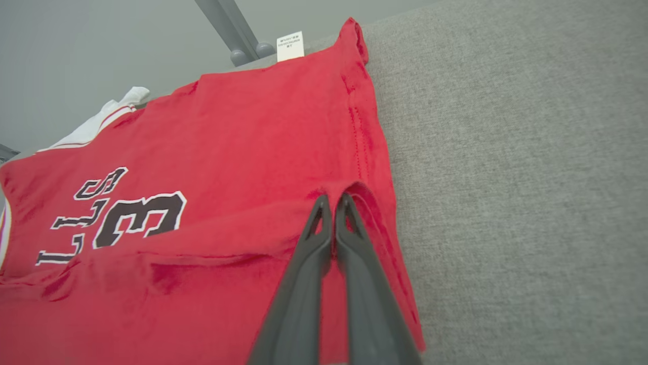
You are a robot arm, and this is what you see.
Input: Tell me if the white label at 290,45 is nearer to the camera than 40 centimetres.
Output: Yep.
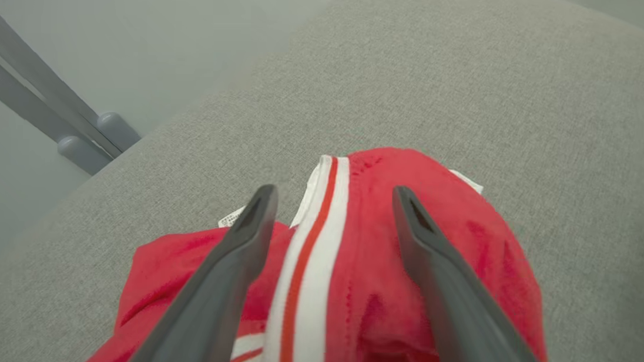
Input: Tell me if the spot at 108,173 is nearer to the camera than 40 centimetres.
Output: Yep.
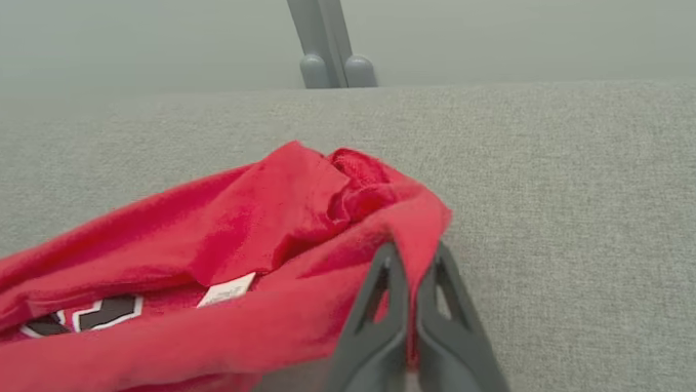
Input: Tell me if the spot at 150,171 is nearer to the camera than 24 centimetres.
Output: Nope.
